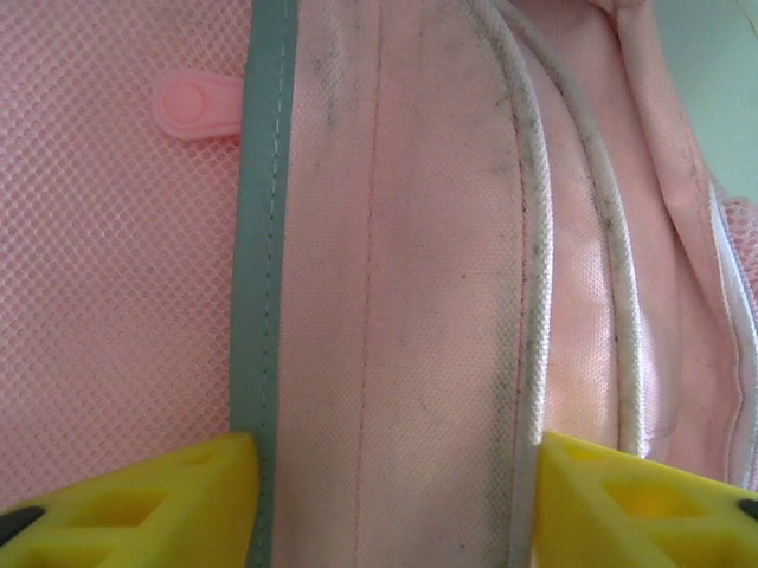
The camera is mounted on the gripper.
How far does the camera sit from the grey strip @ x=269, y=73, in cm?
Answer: about 8.8cm
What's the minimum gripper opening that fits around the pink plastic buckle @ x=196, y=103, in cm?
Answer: about 1.7cm
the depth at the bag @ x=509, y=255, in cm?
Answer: about 8.3cm
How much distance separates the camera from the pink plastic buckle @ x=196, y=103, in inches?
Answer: about 3.6in
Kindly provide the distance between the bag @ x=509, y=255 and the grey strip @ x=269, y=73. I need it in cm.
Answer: about 5.7cm
